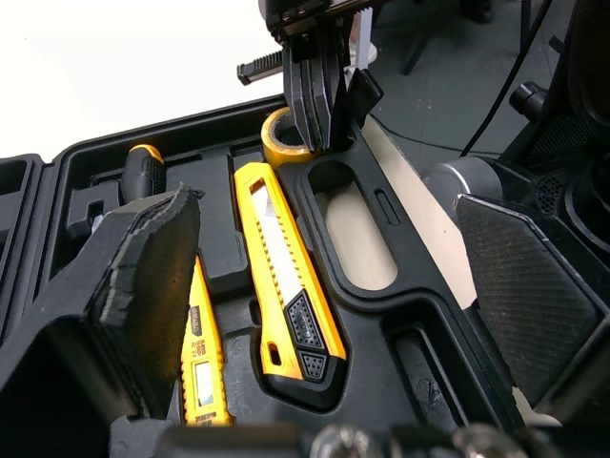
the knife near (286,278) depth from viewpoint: 18.1 centimeters
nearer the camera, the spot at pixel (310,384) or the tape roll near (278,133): The spot at pixel (310,384)
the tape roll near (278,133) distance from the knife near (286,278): 10.3 centimeters
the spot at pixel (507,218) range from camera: 7.7 centimeters
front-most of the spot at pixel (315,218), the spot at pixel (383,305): The spot at pixel (383,305)
